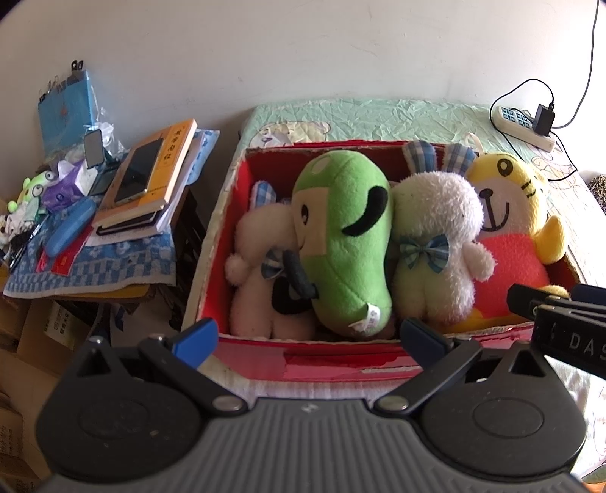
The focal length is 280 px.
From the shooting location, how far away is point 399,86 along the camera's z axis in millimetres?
571

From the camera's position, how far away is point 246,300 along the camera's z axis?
212 millimetres

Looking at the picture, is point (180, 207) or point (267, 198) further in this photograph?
point (180, 207)

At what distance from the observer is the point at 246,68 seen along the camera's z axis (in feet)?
1.756

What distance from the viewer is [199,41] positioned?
18.33 inches

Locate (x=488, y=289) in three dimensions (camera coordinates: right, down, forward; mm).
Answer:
(143, 30, 197)

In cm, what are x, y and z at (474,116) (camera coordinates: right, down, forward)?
(38.9, -32.8, 54.5)

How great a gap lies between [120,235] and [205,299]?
0.357 meters

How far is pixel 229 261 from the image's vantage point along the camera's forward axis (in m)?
0.213

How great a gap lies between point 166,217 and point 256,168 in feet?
0.703

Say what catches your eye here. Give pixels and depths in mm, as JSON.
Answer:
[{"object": "white bunny", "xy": [261, 258], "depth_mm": 218}, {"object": "blue checked cloth", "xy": [110, 262], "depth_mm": 382}, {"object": "blue bow", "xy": [436, 243], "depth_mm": 194}, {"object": "green plush", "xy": [341, 235], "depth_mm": 176}, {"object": "red cardboard box", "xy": [333, 364], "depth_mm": 161}]

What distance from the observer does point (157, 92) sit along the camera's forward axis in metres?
0.555

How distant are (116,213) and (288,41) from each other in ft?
1.614

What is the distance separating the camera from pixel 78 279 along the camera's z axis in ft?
1.218

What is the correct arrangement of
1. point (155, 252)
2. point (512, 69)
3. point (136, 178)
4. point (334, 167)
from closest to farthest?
point (334, 167) < point (155, 252) < point (136, 178) < point (512, 69)

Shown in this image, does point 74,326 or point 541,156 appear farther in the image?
point 74,326

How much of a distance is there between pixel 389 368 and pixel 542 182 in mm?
228

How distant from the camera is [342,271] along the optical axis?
0.177 meters
